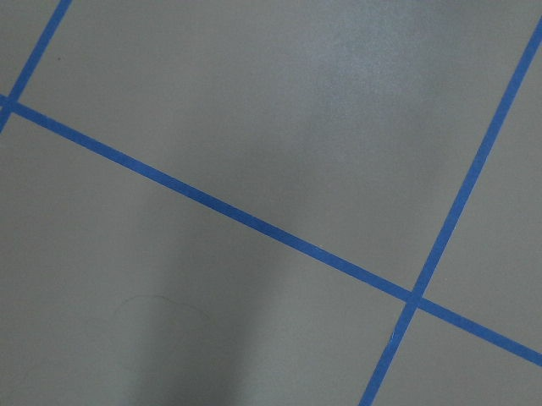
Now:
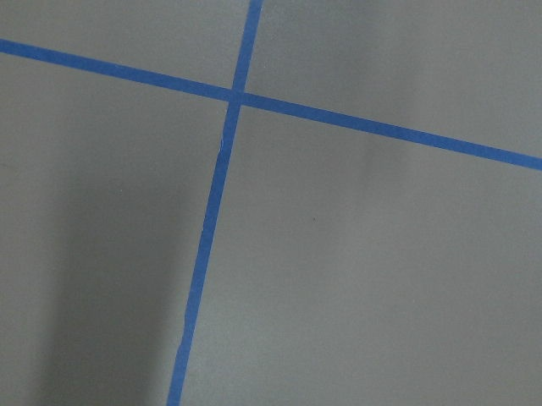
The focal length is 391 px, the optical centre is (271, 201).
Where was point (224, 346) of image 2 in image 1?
out of view
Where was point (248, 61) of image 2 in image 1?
[432, 270]
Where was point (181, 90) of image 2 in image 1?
[366, 282]
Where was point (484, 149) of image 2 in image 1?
out of view
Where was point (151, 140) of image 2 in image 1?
[329, 320]
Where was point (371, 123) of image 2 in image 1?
[533, 352]
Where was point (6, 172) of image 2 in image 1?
[199, 318]
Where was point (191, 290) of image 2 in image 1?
out of view
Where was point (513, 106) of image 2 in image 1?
out of view
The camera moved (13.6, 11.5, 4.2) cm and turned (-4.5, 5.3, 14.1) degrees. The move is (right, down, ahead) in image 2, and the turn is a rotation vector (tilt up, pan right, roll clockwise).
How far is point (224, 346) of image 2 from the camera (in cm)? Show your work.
In image 1: out of view, so can't triangulate
Depth by eye ≈ 32.0 cm
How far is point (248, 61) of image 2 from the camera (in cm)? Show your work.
In image 1: (432, 270)
Lens distortion: small
With the camera's turn undone = (432, 270) rotated by (4.5, -5.3, -14.1) degrees = (398, 202)
Disparity in x = 398 - 248 = 150 px
Pixels from centre = 398 - 271 = 127 px
Depth = (focal length × move right - pixels from centre × move ahead) / disparity = (391 × 13.6 - 127 × 4.2) / 150 = (5317.6 - 533.4) / 150 = 4784.2 / 150 = 31.9 cm
